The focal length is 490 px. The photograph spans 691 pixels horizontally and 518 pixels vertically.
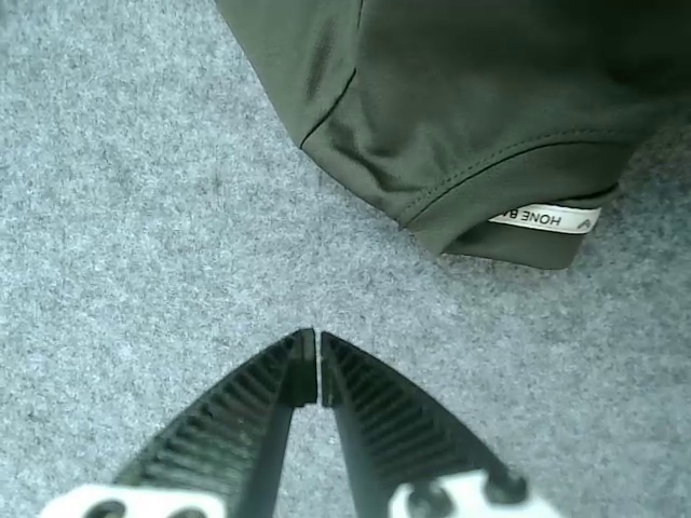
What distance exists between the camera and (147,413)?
0.880 feet

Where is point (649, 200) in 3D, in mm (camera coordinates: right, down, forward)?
(121, -24, 193)

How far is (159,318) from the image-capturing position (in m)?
0.26

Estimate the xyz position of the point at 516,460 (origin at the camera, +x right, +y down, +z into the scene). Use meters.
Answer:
(0.080, 0.092, 0.225)

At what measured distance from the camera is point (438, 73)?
0.574ft

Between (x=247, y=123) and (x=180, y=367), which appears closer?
(x=247, y=123)

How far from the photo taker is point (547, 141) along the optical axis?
0.17m

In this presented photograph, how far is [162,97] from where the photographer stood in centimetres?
23.3

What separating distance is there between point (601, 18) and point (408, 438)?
0.430ft

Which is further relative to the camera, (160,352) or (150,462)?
(160,352)

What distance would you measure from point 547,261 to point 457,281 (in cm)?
4.2

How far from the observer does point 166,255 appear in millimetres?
248

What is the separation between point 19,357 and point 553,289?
11.36 inches

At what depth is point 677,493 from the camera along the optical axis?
210mm

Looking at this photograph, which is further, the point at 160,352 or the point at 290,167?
the point at 160,352

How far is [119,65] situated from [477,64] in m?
0.17

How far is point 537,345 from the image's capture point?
0.21m
